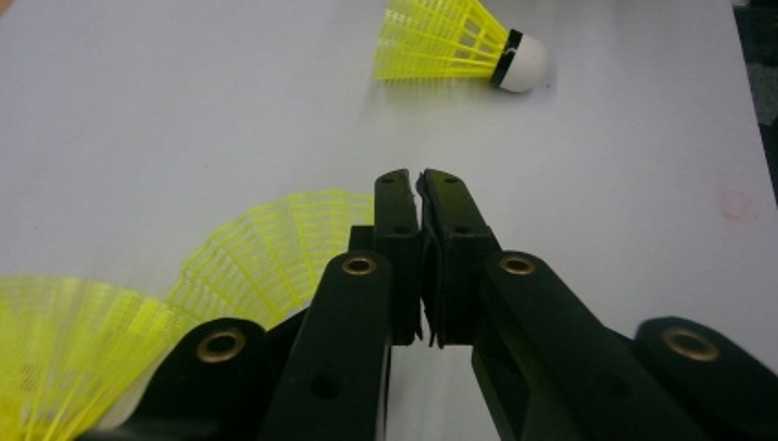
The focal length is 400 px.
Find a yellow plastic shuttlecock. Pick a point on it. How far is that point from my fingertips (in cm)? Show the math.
Where the fingertips would meet: pixel (406, 203), depth ≈ 10.8 cm
Yellow plastic shuttlecock: pixel (444, 41), depth ≈ 18.7 cm
Forward = object depth − fingertip depth = 18.7 − 10.8 = 7.9 cm
Right of the fingertips ≈ 2.2 cm
Down from the fingertips ≈ -8.0 cm
Distance = √(forward² + right² + down²) = √(7.9² + 2.2² + (-8.0)²) = 11.5 cm
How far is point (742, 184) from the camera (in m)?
0.173
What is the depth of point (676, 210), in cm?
17.2
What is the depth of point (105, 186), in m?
0.221
